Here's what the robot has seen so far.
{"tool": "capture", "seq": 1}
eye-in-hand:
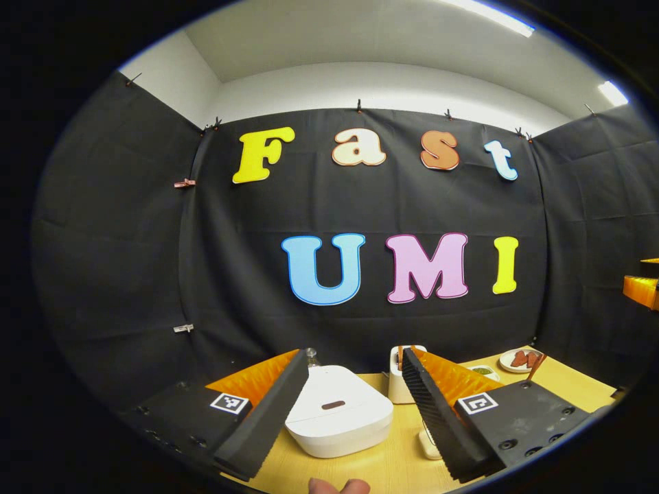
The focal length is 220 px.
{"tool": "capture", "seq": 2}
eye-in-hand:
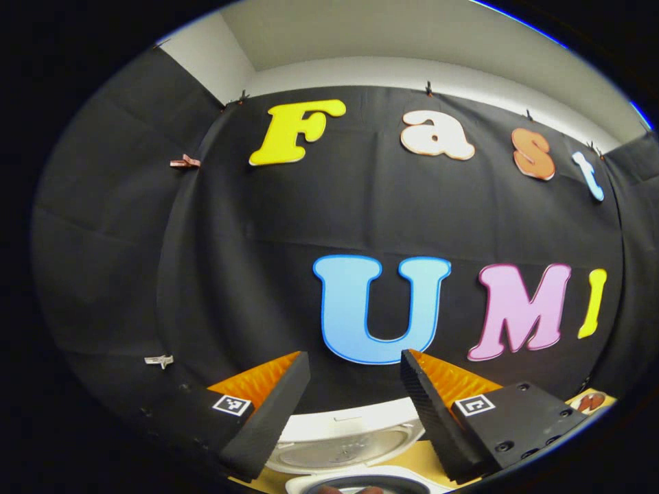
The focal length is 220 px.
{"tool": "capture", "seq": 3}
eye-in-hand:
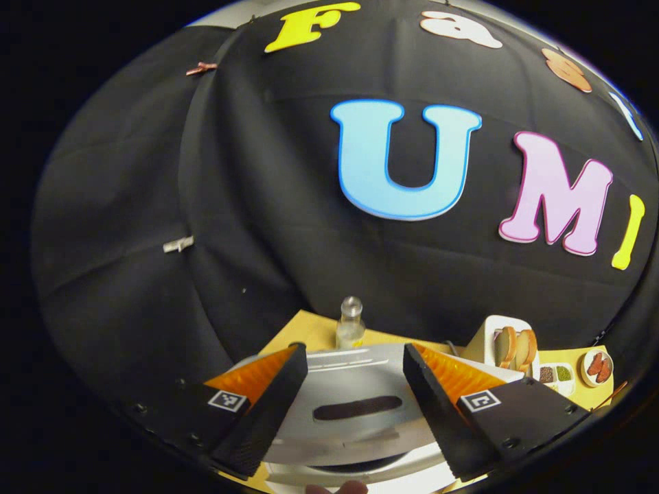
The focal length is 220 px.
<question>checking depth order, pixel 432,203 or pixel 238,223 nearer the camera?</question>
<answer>pixel 432,203</answer>
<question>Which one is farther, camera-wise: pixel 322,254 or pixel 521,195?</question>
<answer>pixel 322,254</answer>
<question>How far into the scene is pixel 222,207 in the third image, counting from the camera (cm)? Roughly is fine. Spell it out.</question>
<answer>sixty centimetres</answer>
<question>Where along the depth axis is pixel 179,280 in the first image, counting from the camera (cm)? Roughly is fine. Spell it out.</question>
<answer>seventy-nine centimetres</answer>
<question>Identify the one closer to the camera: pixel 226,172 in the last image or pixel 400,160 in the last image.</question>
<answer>pixel 400,160 in the last image</answer>
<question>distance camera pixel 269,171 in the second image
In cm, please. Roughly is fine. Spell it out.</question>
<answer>sixty centimetres</answer>
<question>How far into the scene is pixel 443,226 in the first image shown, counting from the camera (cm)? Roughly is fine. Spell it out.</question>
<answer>eighty centimetres</answer>
